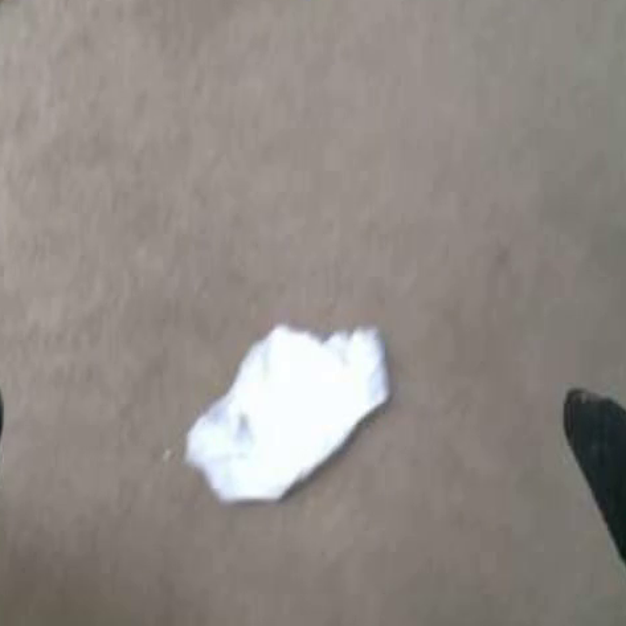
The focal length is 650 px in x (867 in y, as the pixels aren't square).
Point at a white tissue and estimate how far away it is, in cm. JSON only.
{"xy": [303, 391], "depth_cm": 37.3}
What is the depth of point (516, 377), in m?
0.35
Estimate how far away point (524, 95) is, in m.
0.41
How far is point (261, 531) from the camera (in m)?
0.36
